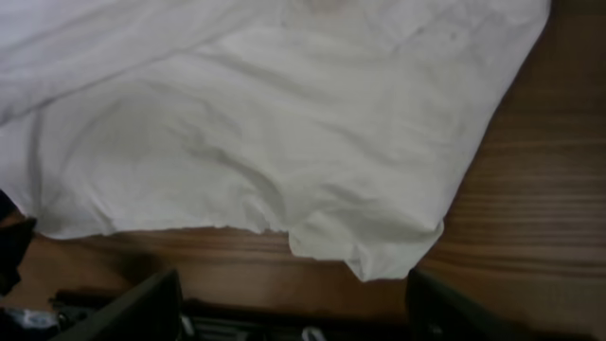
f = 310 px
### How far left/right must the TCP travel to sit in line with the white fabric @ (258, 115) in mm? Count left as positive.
44

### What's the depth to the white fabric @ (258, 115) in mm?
307

